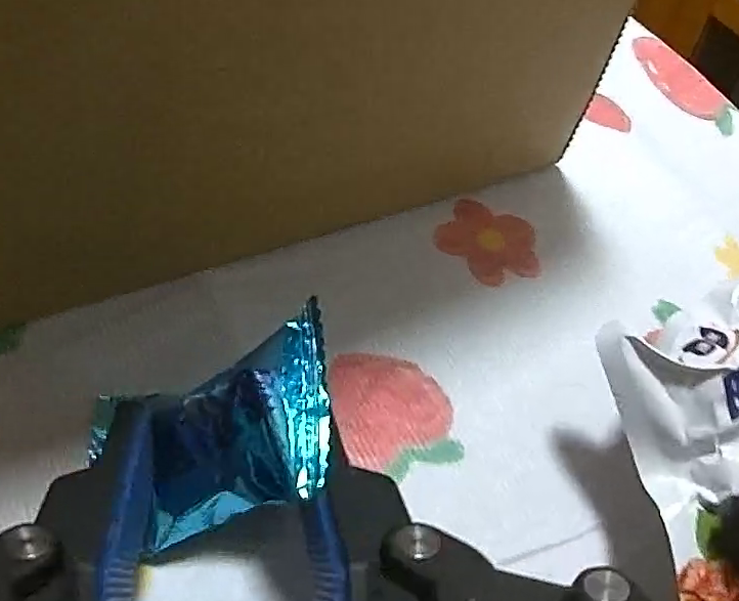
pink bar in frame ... No.
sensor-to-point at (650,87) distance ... 29.2 centimeters.
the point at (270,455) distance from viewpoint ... 10.9 centimeters.
